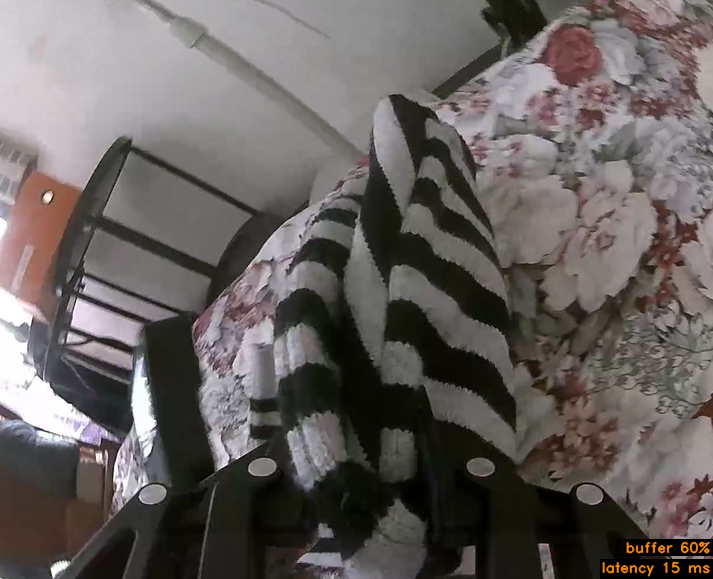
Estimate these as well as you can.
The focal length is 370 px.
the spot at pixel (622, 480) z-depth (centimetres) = 14.1
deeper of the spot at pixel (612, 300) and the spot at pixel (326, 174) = spot at pixel (326, 174)
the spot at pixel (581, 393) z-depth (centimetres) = 18.9
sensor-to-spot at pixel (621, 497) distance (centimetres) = 13.5
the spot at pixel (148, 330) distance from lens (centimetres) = 18.4
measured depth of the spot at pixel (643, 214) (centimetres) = 18.4
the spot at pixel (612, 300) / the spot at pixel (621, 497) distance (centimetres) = 12.2
